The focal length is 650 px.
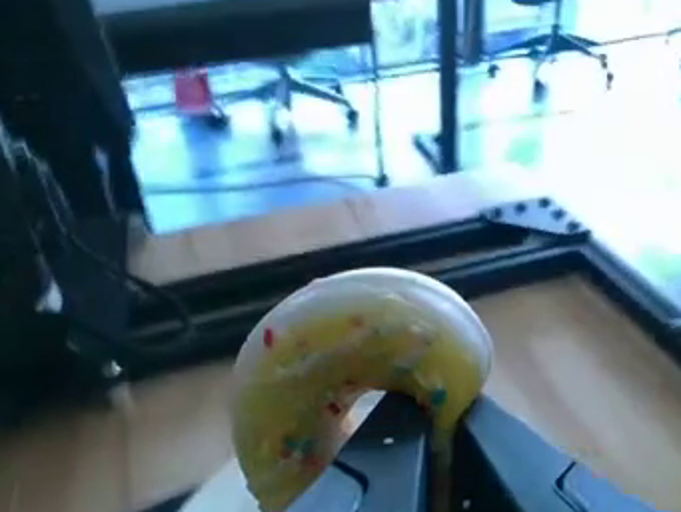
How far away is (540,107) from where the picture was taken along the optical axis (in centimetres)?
326.8

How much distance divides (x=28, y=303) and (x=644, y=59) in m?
3.970

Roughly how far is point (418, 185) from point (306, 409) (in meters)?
0.485

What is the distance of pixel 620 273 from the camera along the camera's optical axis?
424 mm

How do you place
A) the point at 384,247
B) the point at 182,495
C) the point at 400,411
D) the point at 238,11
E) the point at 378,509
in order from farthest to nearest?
the point at 238,11, the point at 384,247, the point at 182,495, the point at 400,411, the point at 378,509

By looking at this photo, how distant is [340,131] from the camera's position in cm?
271.7

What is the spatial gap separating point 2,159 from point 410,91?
3.032m

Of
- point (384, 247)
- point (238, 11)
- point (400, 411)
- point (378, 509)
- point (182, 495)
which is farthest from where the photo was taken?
point (238, 11)

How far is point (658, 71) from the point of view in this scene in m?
3.601

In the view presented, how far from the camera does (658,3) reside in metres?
3.655

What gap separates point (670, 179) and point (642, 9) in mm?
1619

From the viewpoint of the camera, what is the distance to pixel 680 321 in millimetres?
372

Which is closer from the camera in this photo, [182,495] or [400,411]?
[400,411]

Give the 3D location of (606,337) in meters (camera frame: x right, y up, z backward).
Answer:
(0.166, -0.051, -0.392)

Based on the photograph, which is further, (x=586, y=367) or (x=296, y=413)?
(x=586, y=367)

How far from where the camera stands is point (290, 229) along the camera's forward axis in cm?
52.0

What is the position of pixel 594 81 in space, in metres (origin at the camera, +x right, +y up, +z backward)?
(1.392, 0.953, -3.522)

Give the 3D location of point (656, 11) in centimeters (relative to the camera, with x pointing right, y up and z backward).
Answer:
(179.9, 138.9, -365.6)

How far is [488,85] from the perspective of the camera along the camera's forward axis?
11.758 ft

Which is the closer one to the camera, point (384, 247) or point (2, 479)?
point (2, 479)

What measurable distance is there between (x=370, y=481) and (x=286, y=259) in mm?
399

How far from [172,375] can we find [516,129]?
9.413 ft

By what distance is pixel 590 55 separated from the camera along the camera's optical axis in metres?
3.657
